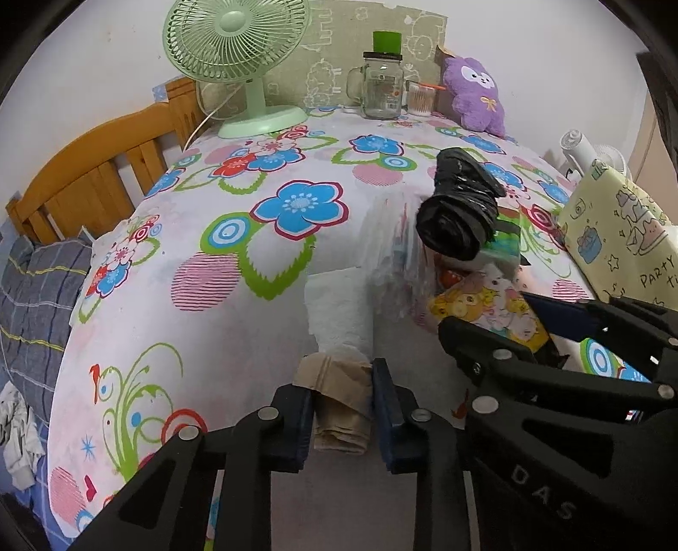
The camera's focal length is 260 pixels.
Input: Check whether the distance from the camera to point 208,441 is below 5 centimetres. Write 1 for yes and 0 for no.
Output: 0
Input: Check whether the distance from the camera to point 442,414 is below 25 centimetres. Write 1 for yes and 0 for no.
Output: 1
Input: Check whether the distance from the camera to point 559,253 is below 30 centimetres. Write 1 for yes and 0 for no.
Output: 1
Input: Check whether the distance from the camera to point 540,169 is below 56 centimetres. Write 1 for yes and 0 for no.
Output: 1
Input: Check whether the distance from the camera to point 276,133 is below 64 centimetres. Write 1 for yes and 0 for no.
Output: 1
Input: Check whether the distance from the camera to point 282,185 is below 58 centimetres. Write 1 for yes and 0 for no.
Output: 1
